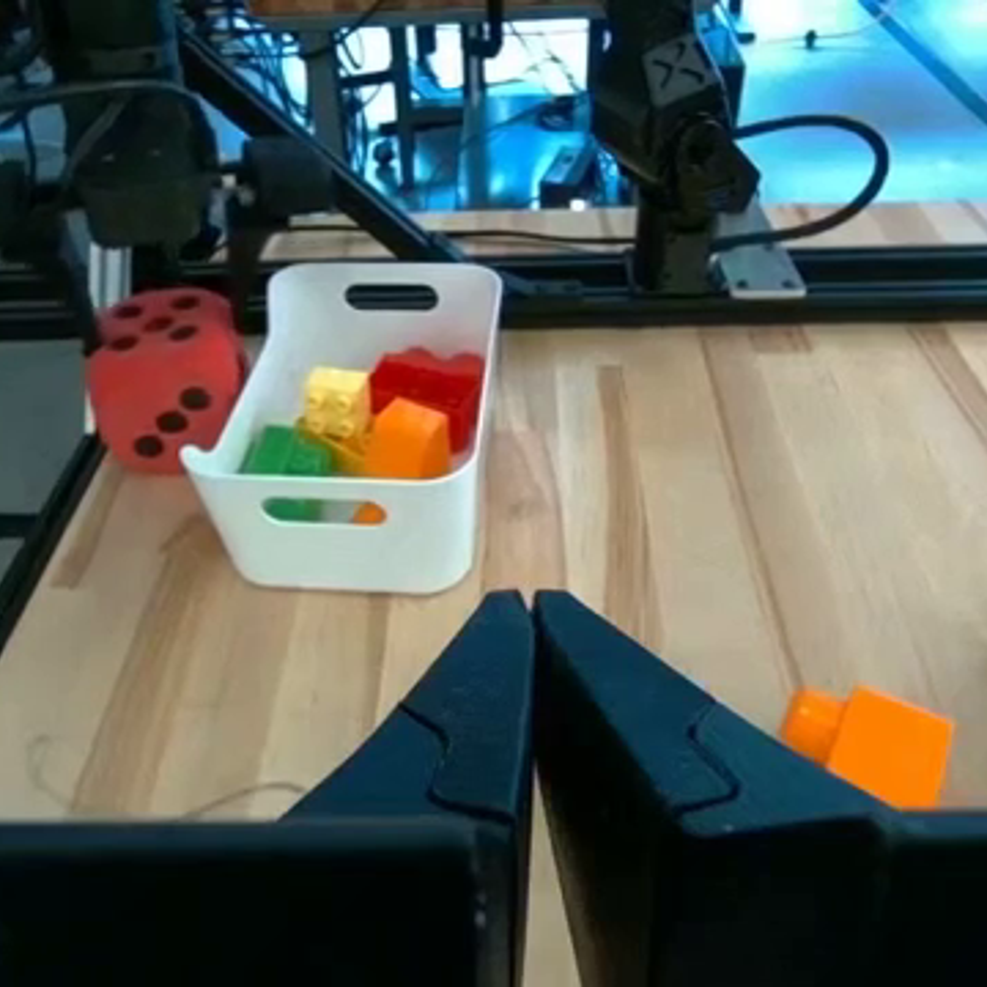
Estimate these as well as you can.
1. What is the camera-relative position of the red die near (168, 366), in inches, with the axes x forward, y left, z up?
(18.3, 5.9, 2.5)
